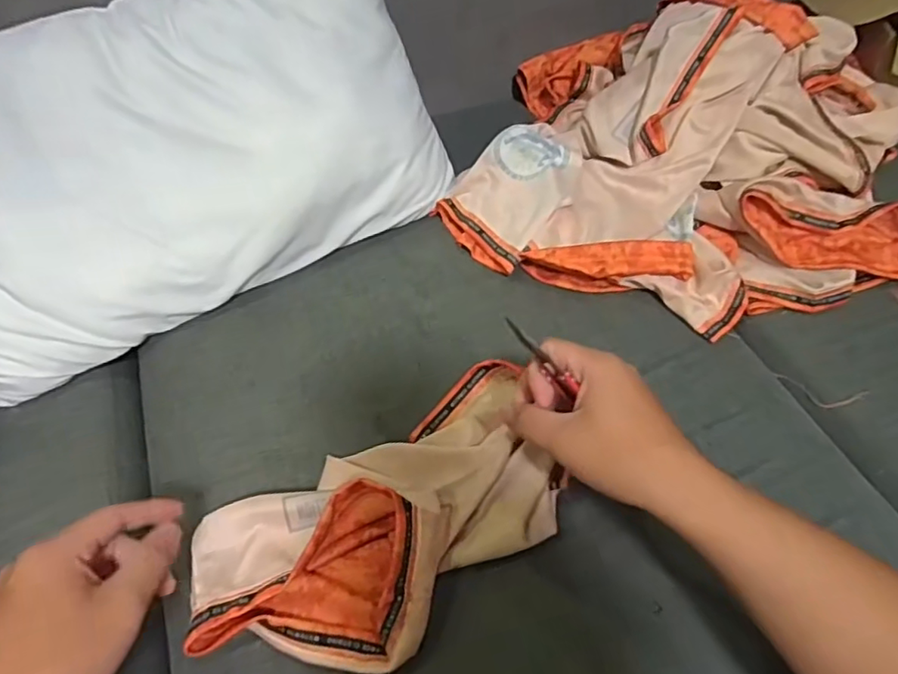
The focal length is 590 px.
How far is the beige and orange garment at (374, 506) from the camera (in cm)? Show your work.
Opposite edges: (189, 657), (549, 457)
Real size ~ 29.0 cm
Size in the image = sqrt((549 - 189)**2 + (657 - 457)**2) = 412 px
Depth = focal length * real size / size in the image = 590 * 29.0 / 412 = 41.5 cm
